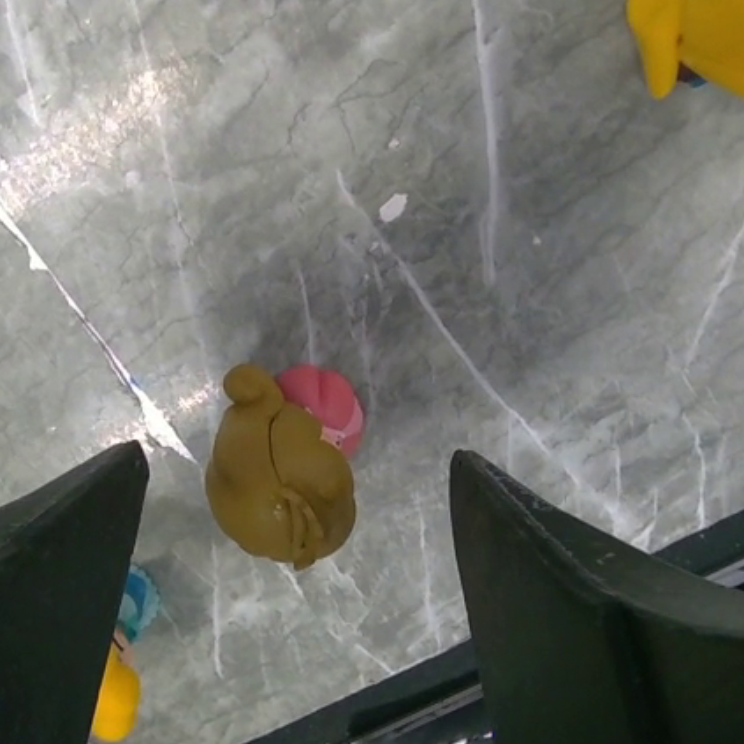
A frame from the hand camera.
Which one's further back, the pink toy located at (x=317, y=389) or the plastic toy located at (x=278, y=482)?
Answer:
the pink toy
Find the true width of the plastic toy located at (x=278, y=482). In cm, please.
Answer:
3.8 cm
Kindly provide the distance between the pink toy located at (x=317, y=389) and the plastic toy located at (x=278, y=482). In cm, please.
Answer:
4.1 cm
